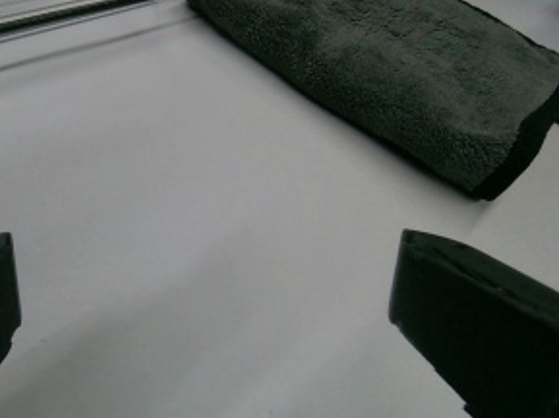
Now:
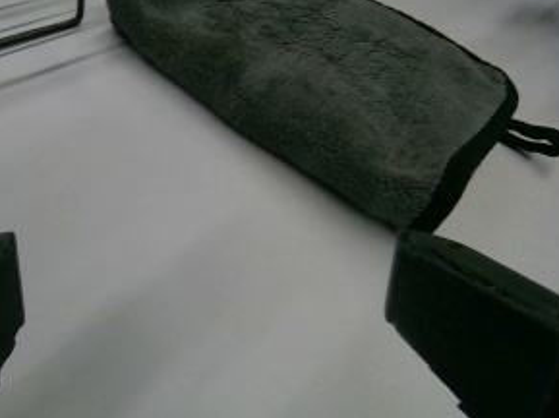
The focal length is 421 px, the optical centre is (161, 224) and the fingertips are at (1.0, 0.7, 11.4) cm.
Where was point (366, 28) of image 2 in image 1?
[426, 10]
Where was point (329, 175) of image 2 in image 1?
[404, 136]
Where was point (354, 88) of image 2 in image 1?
[422, 60]
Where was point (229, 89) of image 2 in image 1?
[305, 56]
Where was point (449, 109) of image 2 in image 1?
[512, 83]
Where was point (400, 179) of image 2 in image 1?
[477, 137]
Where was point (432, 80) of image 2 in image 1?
[493, 57]
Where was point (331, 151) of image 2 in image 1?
[407, 112]
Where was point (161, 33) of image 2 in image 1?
[239, 4]
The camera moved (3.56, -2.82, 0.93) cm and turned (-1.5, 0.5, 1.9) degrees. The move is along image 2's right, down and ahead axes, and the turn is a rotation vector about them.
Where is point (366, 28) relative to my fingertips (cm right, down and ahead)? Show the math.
In image 1: (426, 10)
Lens distortion: small
Corrected for the turn = (426, 10) rotated by (1.5, -0.5, -1.9) degrees = (417, -12)
Parallax in x = 417 - 366 = 51 px
Pixels from centre = 417 - 161 = 256 px
Depth = (focal length × move right - pixels from centre × move ahead) / parallax = (421 × 3.56 - 256 × 0.93) / 51 = (1498.76 - 238.08) / 51 = 1260.68 / 51 = 24.7 cm
Right of the camera ≈ 12.2 cm
Down from the camera ≈ -11.7 cm
Offset = (right, down, depth) - fingertips = (12.2, -11.7, 24.7) - (1.0, 0.7, 11.4) = (11.2, -12.4, 13.3) cm
Between the fingers? no
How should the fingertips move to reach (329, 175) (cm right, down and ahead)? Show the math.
In image 1: (404, 136)
Lens distortion: small
Corrected for the turn = (404, 136) rotated by (1.5, -0.5, -1.9) degrees = (397, 117)
Parallax in x = 397 - 329 = 68 px
Pixels from centre = 397 - 161 = 236 px
Depth = (focal length × move right - pixels from centre × move ahead) / parallax = (421 × 3.56 - 236 × 0.93) / 68 = (1498.76 - 219.48) / 68 = 1279.28 / 68 = 18.8 cm
Right of the camera = (x - centre x) × depth / focal length = (329 - 161) × 18.8 / 421 = 7.5 cm
Down from the camera = (y - centre y) × depth / focal length = (175 - 224) × 18.8 / 421 = -2.2 cm
Offset = (right, down, depth) - fingertips = (7.5, -2.2, 18.8) - (1.0, 0.7, 11.4) = (6.5, -2.9, 7.4) cm
Between the fingers? no
